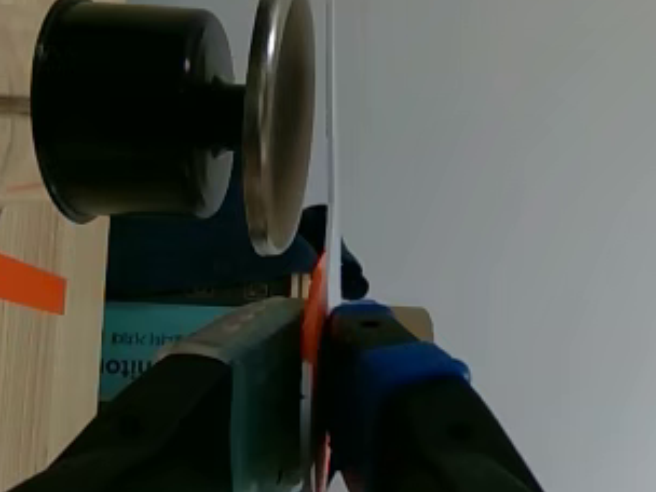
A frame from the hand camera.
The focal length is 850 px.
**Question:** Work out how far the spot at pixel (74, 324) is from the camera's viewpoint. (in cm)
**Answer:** The spot at pixel (74, 324) has a depth from the camera of 46.7 cm.

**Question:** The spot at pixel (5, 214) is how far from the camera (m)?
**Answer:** Relative to the camera, the spot at pixel (5, 214) sits at a depth of 0.386 m.

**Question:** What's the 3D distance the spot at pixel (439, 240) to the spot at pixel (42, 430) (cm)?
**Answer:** Going straight from the spot at pixel (439, 240) to the spot at pixel (42, 430) covers 70.9 cm.

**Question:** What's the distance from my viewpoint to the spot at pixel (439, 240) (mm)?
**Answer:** From the lens, the spot at pixel (439, 240) is about 1068 mm away.

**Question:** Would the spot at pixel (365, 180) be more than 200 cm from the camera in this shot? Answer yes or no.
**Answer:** No.

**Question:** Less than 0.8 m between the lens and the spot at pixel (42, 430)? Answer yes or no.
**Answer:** Yes.

